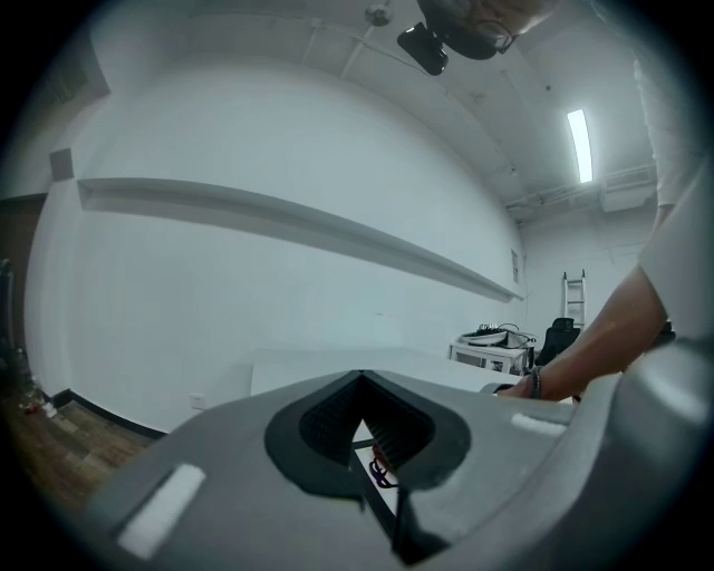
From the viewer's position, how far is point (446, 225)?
1230mm

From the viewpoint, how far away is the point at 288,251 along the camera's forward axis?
824 millimetres

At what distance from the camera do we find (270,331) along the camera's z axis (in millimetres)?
755

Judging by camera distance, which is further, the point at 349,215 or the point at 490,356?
the point at 490,356

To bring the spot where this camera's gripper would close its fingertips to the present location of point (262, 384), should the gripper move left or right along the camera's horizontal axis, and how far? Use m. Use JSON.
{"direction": "left", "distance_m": 0.270}

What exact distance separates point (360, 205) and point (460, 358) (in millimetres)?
1524

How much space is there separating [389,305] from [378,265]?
26.5cm

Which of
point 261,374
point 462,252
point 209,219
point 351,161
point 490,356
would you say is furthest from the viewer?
point 462,252

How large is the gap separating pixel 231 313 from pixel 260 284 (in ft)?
0.647

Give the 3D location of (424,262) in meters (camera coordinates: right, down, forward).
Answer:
(0.527, -0.174, 1.258)

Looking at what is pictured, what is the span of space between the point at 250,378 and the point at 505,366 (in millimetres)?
1610

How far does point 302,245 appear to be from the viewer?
85.9 cm

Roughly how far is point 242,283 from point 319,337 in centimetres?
47.3

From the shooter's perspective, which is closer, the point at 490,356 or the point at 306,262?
the point at 306,262

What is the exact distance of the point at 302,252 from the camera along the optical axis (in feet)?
2.808

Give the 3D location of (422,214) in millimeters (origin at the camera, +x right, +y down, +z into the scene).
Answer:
(464, -501, 1104)

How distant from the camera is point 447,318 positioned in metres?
1.356

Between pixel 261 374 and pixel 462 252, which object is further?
pixel 462 252

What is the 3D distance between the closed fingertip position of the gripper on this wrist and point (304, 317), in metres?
0.786

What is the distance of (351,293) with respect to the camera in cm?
96.6

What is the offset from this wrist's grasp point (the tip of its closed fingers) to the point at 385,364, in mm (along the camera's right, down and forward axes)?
(123, 312, 618)

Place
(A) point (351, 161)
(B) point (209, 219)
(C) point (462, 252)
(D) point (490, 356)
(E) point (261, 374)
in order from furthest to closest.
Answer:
(C) point (462, 252) → (D) point (490, 356) → (A) point (351, 161) → (B) point (209, 219) → (E) point (261, 374)

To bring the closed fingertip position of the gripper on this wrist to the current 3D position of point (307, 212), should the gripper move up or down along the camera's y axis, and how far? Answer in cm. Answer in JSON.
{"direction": "up", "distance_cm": 42.0}

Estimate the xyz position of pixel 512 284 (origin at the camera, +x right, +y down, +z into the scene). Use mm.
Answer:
(2265, 1, 1942)

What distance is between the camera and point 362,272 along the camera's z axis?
100.4 centimetres

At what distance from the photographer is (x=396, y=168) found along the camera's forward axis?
1.043 metres

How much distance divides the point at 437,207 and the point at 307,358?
1.377 m
